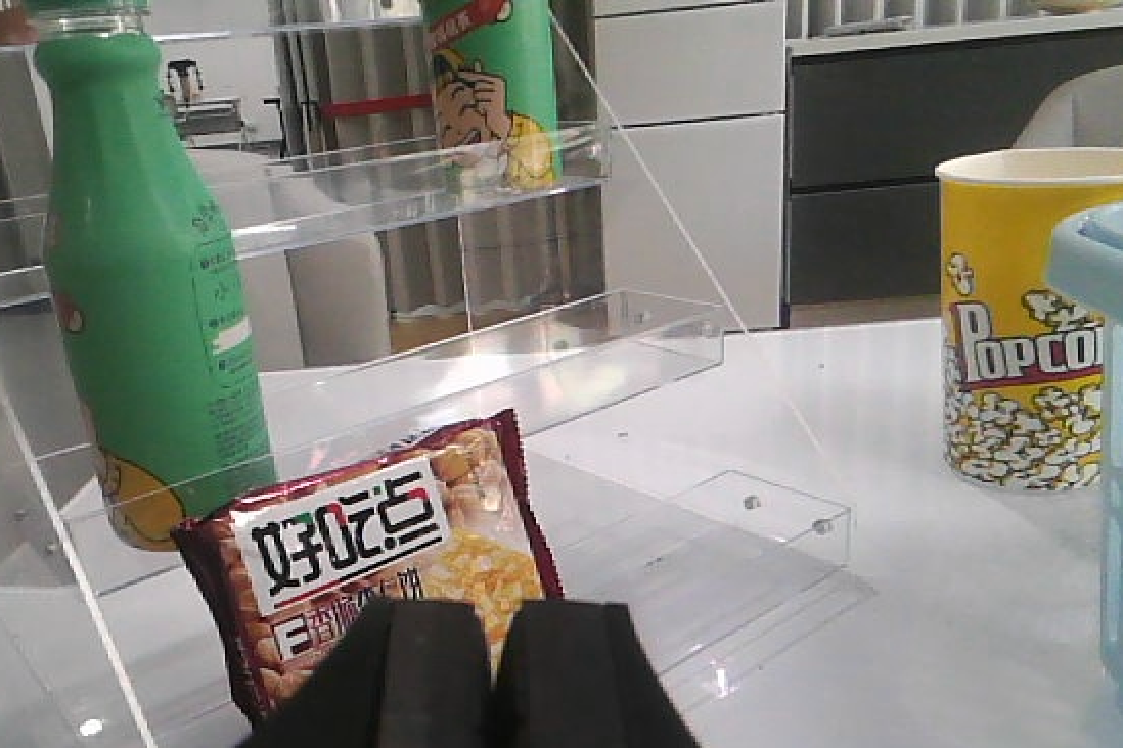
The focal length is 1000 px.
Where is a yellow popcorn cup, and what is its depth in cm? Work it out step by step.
Position in the image: (1021, 346)
Edge pixels: (1043, 150), (1043, 489)
Size in pixels = 489 - 150 = 339 px
True size: about 19.7 cm
Distance from the camera = focal length * true size / size in pixels = 1000 * 19.7 / 339 = 58.1 cm
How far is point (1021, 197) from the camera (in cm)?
50.8
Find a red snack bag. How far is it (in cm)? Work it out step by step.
Position in the image: (426, 520)
Edge pixels: (218, 624), (532, 518)
Size in pixels = sqrt((532 - 218)^2 + (624 - 518)^2) = 331 px
True size: about 13.1 cm
Distance from the camera = focal length * true size / size in pixels = 1000 * 13.1 / 331 = 39.6 cm
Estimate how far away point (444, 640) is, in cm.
10.6
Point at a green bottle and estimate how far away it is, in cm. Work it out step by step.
Position in the image: (140, 260)
Edge pixels: (52, 285), (231, 244)
Size in pixels = sqrt((231 - 52)^2 + (285 - 244)^2) = 184 px
True size: about 6.2 cm
Distance from the camera = focal length * true size / size in pixels = 1000 * 6.2 / 184 = 33.7 cm
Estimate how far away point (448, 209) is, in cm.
49.7
